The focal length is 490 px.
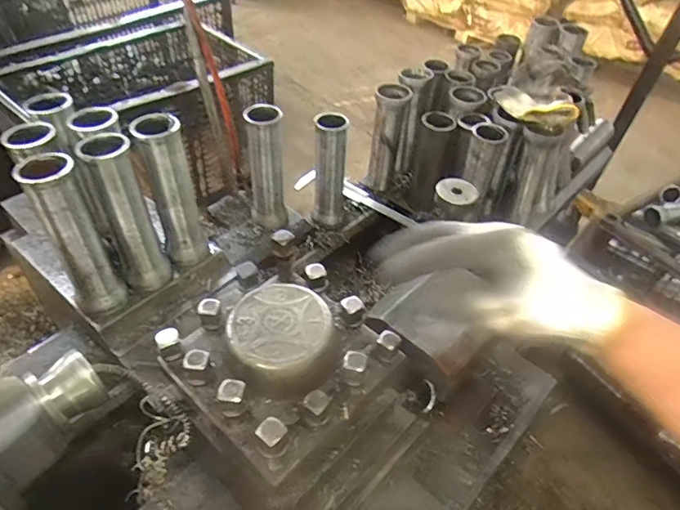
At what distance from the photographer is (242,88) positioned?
184.2cm

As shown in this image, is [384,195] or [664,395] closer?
[664,395]

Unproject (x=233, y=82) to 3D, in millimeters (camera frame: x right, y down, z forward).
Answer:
(-398, -645, 1843)

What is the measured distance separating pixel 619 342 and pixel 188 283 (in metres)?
0.486

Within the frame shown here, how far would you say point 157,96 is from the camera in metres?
1.525

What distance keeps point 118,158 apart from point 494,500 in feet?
4.233

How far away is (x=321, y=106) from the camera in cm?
260.5

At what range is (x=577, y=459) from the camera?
139.9 cm

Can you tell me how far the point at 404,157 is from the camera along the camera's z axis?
90.6 cm

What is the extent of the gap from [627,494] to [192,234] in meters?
1.372

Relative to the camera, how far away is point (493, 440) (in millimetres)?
555

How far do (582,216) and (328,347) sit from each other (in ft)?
4.990

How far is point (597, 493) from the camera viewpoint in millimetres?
1348

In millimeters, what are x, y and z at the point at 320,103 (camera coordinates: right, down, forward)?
(-102, -802, 2615)

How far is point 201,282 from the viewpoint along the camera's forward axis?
0.643 m

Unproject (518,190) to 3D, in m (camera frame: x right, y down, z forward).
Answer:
(0.280, -0.100, 0.774)

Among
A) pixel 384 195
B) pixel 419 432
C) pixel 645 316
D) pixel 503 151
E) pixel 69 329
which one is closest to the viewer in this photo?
pixel 645 316

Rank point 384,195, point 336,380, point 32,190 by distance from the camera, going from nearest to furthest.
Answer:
point 336,380, point 32,190, point 384,195

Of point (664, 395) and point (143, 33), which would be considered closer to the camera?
point (664, 395)

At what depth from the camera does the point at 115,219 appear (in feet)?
1.794

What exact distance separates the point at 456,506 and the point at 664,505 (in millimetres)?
1190

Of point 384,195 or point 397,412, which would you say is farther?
point 384,195

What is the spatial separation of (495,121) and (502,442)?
0.464m
